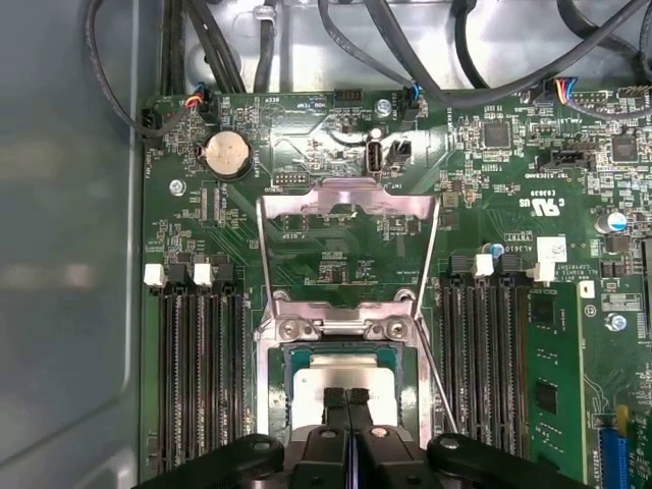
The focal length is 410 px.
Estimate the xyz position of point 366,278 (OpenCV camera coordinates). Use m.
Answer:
(0.019, 0.013, 0.180)

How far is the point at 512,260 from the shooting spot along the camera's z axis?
162 millimetres

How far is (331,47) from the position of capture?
20.2 centimetres

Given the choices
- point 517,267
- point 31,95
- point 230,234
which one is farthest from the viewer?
point 230,234

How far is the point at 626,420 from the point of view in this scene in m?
0.163

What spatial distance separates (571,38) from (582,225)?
9.7 centimetres

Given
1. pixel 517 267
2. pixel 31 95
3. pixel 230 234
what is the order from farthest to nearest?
1. pixel 230 234
2. pixel 517 267
3. pixel 31 95

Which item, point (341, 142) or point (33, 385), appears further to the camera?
point (341, 142)

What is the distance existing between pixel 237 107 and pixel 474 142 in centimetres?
11.0

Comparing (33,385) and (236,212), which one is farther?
(236,212)

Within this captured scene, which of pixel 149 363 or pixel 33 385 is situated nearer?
pixel 33 385

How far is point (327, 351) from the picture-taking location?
0.172 m

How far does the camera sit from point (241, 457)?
0.098m

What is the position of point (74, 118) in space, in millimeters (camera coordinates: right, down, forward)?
(-87, -45, 139)

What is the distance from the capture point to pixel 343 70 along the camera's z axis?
201 millimetres

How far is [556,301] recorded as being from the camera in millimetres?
153

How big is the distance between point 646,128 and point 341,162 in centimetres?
14.0

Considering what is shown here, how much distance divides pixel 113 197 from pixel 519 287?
0.174 metres

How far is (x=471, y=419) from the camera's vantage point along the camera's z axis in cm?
17.3

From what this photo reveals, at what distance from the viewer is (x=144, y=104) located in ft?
0.611

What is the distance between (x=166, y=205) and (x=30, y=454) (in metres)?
0.105

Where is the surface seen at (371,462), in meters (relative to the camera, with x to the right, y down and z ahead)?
(0.012, 0.052, 0.097)

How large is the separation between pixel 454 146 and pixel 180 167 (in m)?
0.126
